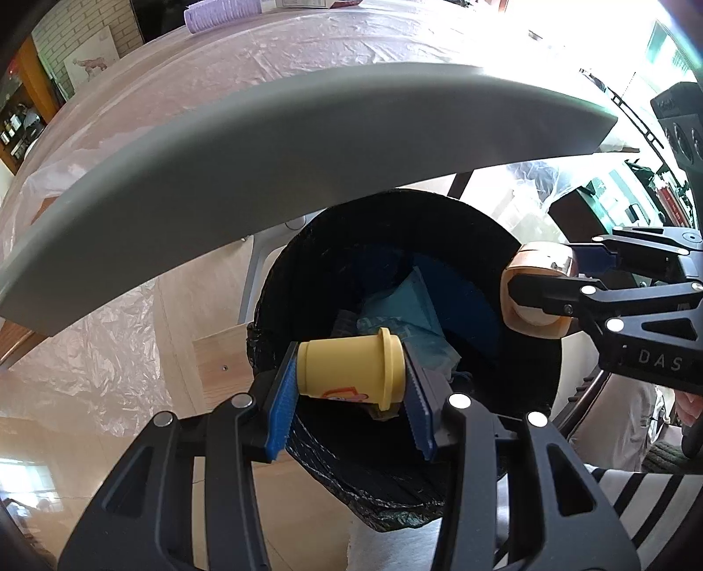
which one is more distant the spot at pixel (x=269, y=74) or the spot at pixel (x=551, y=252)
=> spot at pixel (x=551, y=252)
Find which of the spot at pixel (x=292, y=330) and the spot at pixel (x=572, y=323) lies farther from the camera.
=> spot at pixel (x=292, y=330)
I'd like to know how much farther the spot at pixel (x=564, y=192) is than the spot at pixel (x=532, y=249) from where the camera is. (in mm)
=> 165
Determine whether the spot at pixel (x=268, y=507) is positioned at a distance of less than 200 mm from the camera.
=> no
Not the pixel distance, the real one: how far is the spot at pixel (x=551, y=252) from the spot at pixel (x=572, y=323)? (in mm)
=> 43
